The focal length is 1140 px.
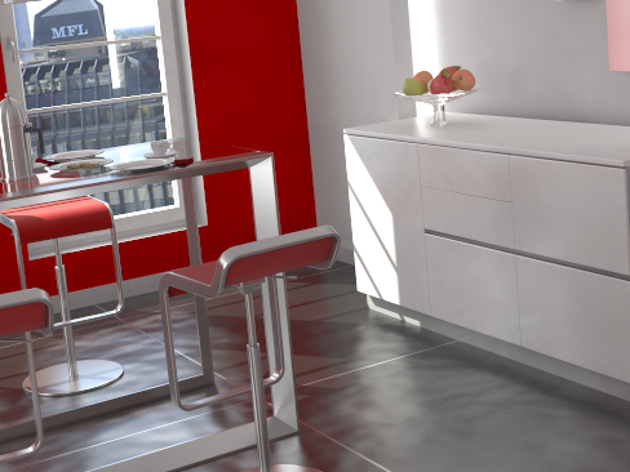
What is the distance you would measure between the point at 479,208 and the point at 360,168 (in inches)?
34.5

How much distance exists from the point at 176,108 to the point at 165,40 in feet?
1.24

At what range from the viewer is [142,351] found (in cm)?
521

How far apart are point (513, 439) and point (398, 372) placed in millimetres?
836

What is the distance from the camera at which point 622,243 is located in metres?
3.88

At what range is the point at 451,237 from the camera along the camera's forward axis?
4.78m

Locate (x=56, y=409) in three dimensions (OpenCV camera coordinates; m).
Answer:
(-1.01, 0.68, 4.57)

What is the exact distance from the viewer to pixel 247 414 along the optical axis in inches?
170

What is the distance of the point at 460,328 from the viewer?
4.90m

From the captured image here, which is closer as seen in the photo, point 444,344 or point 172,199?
point 444,344

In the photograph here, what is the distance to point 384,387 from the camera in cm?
445

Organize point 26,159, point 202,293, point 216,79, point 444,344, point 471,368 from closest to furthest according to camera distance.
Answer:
point 202,293 < point 26,159 < point 471,368 < point 444,344 < point 216,79

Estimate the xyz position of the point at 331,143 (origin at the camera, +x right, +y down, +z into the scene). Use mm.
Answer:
(91, -519, 6404)

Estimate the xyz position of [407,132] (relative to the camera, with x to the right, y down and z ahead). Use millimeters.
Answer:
(407, -458, 5018)

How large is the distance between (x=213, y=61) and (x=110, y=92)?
0.59m

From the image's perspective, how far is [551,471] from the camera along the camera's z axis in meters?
3.59

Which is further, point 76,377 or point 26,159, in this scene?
point 76,377

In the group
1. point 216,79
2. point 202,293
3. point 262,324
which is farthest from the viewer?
point 216,79

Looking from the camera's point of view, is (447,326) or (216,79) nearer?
(447,326)

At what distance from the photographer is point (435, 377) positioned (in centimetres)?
451

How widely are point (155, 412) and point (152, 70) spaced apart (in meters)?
2.39

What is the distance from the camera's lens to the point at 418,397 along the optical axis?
4.31m

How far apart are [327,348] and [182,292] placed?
1543 mm
